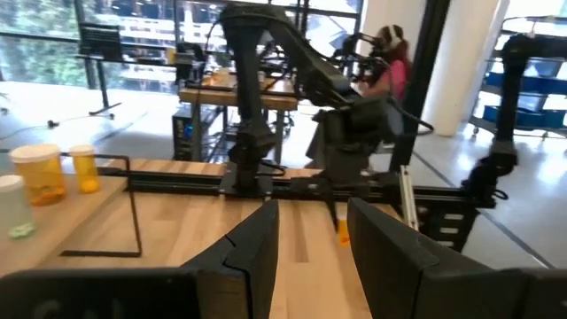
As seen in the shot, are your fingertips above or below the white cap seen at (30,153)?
In the shot, the fingertips are below the white cap seen at (30,153).

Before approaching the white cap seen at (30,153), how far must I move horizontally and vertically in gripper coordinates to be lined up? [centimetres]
The gripper should go 30 cm to the left and 5 cm down.

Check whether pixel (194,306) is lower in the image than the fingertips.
Yep.

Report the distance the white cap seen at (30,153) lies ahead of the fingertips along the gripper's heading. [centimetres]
About 21 cm along the axis.

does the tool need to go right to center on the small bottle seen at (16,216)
nope

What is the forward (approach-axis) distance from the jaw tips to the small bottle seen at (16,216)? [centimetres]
Around 15 cm to go.

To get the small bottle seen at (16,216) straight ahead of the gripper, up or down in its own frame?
Shift down.

